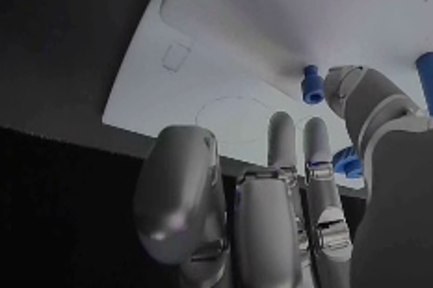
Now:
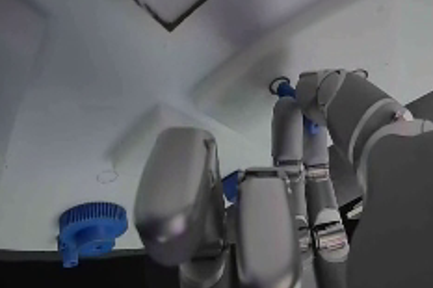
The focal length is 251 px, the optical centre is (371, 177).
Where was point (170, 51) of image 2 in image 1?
out of view
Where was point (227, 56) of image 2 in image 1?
out of view
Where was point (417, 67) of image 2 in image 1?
out of view
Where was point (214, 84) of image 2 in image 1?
out of view
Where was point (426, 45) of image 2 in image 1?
out of view
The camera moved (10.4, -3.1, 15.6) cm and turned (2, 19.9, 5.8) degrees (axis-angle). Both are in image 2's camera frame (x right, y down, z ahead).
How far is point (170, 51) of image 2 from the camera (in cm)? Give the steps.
Same point in image 1: out of view, so can't triangulate
Depth ≈ 8.2 cm
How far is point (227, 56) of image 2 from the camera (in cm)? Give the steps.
Same point in image 1: out of view, so can't triangulate
Depth ≈ 10.4 cm
